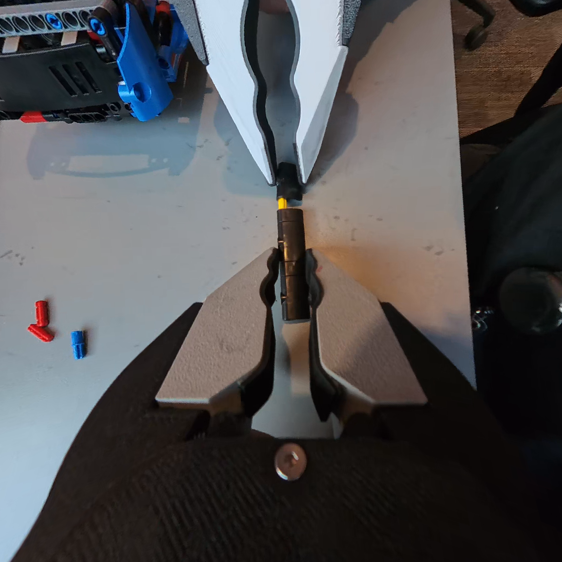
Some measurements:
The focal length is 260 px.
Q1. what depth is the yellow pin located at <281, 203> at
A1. Depth: 156 millimetres.

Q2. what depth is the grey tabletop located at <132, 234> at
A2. Depth: 172 millimetres.

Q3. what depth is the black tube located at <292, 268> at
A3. Depth: 145 millimetres.

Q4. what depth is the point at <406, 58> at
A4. Depth: 172 millimetres.

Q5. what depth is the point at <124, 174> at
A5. Depth: 182 millimetres.

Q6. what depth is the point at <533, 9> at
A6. Depth: 204 millimetres.

